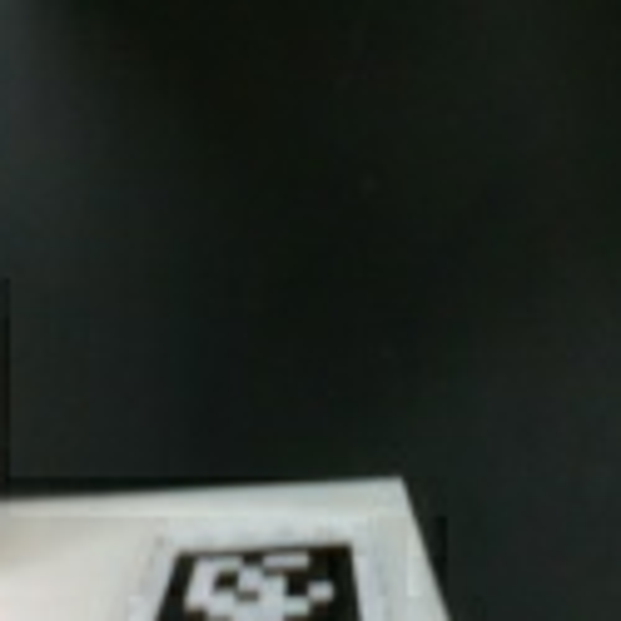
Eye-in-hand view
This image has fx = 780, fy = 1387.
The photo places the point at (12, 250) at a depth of 16cm.
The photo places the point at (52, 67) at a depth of 15cm.
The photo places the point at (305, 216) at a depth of 15cm.
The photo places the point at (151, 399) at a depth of 15cm.
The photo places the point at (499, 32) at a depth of 15cm.
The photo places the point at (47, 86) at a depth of 16cm.
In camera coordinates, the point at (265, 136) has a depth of 15cm.
